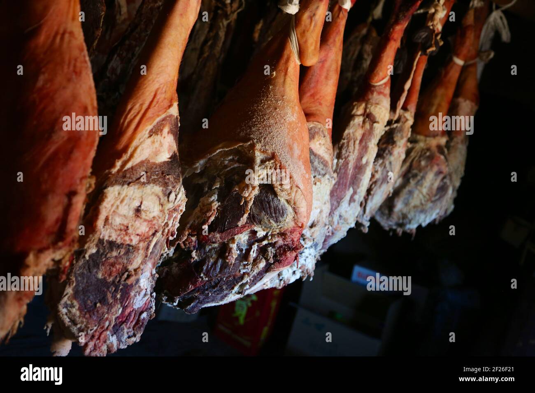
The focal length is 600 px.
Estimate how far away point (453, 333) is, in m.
2.30
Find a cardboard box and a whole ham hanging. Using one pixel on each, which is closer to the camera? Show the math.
Cardboard box: at (249, 320), depth ≈ 258.9 cm
Whole ham hanging: at (428, 149), depth ≈ 164.5 cm
Depths: 164.5 < 258.9
Answer: whole ham hanging
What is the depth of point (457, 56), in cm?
167.4
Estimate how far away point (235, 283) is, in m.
1.29
